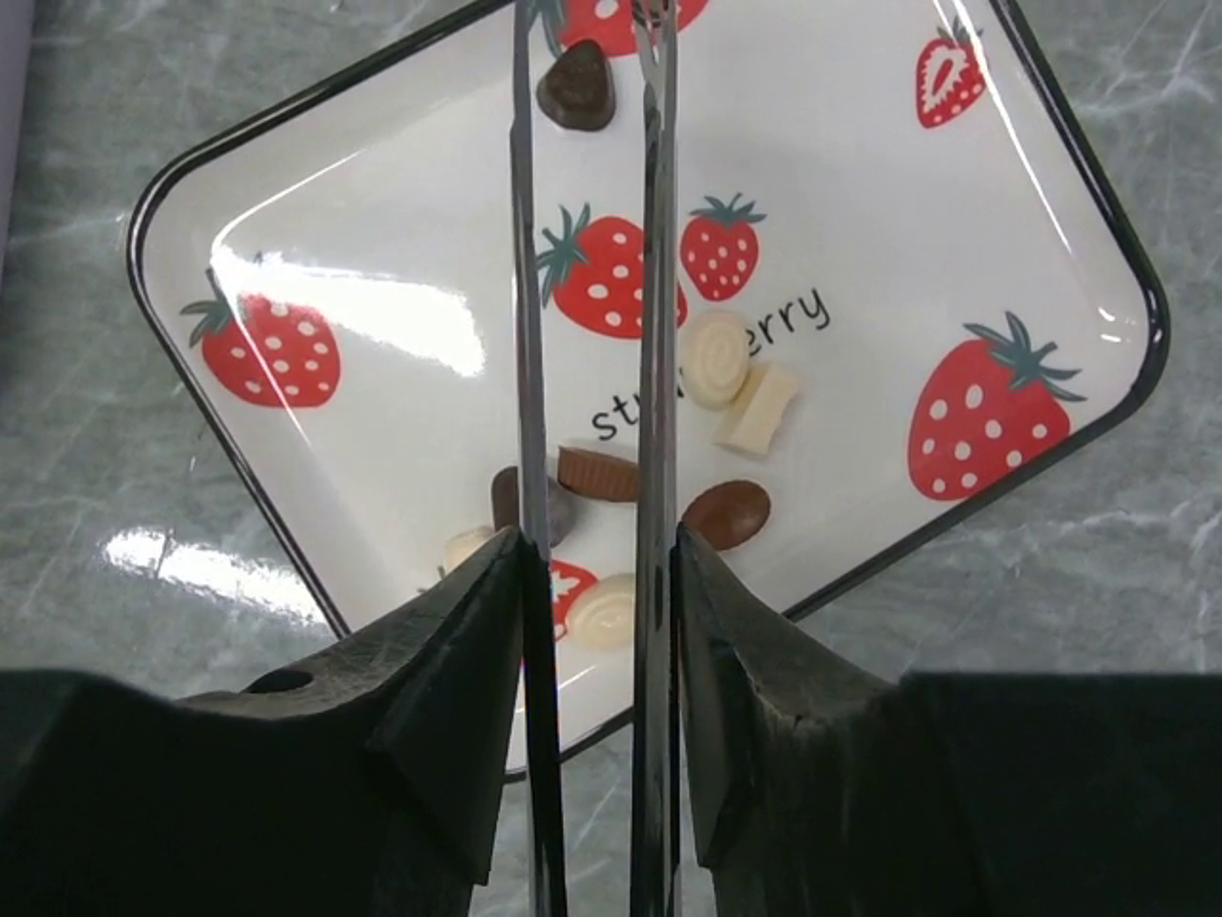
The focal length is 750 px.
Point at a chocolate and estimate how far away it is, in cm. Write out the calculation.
Position in the image: (732, 511)
Edges: (708, 489), (754, 535)
Size in the image = √((754 − 708)² + (535 − 489)²) = 65 px
Real size ≈ 2.5 cm
Distance = focal length × real size / size in the image = 750 × 2.5 / 65 = 28.8 cm
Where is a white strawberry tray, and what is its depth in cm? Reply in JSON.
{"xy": [919, 230], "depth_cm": 31.1}
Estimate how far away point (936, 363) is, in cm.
31.3
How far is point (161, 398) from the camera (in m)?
0.29
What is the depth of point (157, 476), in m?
0.29
